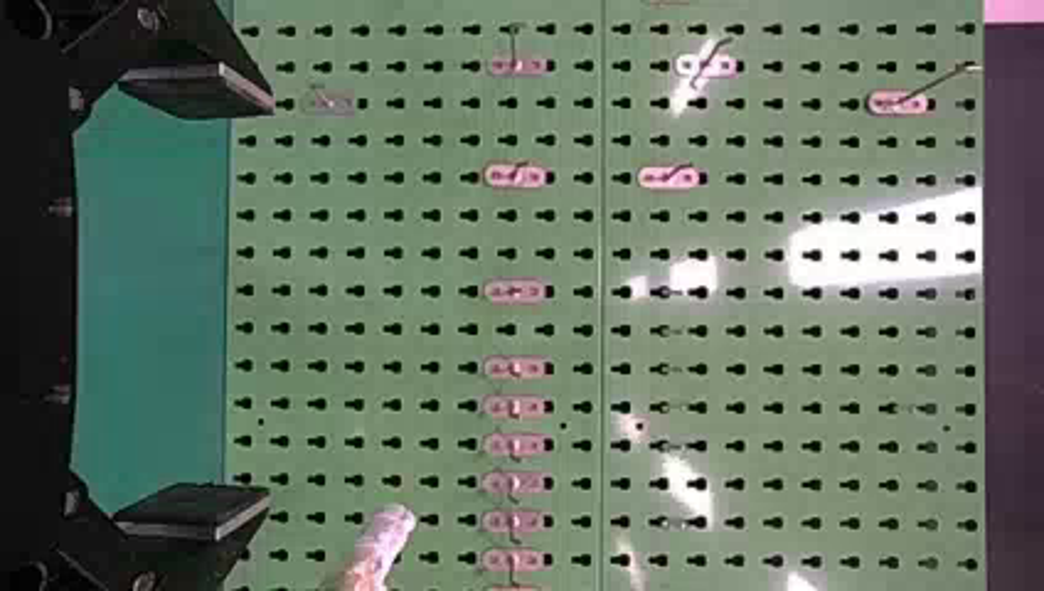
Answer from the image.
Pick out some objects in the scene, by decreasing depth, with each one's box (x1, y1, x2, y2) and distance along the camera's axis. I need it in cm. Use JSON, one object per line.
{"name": "clear plastic object", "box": [303, 84, 357, 116], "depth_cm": 70.5}
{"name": "pink pegboard hook", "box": [490, 22, 549, 76], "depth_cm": 70.0}
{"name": "pink pegboard hook", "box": [677, 37, 739, 91], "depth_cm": 69.7}
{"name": "pink pegboard hook", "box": [485, 163, 549, 190], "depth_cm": 69.6}
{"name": "pink pegboard hook", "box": [485, 357, 549, 379], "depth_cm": 69.6}
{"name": "pink pegboard hook", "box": [485, 278, 549, 305], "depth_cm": 69.6}
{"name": "green metal pegboard", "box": [227, 0, 985, 591], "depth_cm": 69.4}
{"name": "pink pegboard hook", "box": [638, 163, 704, 192], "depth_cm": 69.4}
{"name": "pink pegboard hook", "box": [483, 394, 547, 421], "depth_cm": 69.4}
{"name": "pink pegboard hook", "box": [483, 510, 547, 542], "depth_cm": 69.3}
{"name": "pink pegboard hook", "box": [483, 433, 552, 460], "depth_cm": 69.2}
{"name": "pink pegboard hook", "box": [483, 468, 552, 502], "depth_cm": 69.2}
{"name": "pink pegboard hook", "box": [483, 549, 547, 574], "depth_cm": 69.0}
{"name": "pink pegboard hook", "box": [867, 91, 931, 116], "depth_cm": 69.0}
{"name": "clear plastic object", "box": [320, 505, 416, 591], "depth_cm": 41.6}

